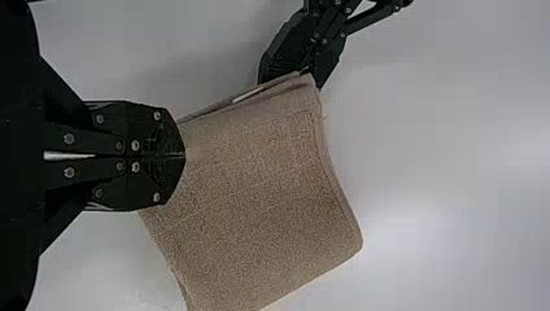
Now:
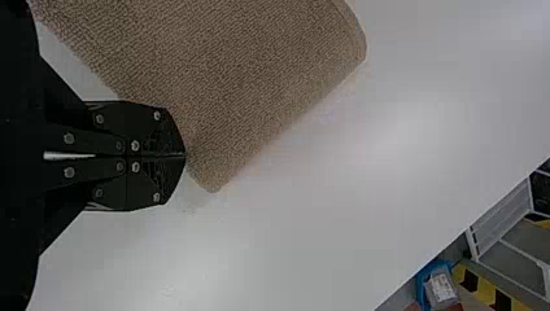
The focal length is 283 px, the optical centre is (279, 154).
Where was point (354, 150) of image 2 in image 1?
[339, 298]
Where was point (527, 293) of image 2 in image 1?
out of view
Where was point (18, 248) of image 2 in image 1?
on the gripper
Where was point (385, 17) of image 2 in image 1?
[383, 193]
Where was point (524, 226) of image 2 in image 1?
out of view
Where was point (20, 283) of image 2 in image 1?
on the gripper
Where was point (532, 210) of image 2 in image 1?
out of view
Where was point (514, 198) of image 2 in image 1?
out of view
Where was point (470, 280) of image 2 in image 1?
out of view
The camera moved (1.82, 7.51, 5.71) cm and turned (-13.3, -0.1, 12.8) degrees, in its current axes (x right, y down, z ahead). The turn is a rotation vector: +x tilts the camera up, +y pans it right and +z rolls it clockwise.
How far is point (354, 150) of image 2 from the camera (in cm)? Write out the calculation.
Same point in image 1: (339, 298)
Lens distortion: small
With the camera's turn undone = (339, 298) rotated by (13.3, 0.1, -12.8) degrees = (356, 208)
Shift in y = 208 - 150 = 58 px
Pixels from centre = 208 - 154 = 54 px
Depth = (focal length · move down - pixels from centre · move ahead) / shift = (283 · 7.51 - 54 · 5.71) / 58 = (2125.33 - 308.34) / 58 = 1816.99 / 58 = 31.3 cm
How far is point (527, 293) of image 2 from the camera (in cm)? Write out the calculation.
Same point in image 1: out of view, so can't triangulate
Estimated depth ≈ 157.6 cm
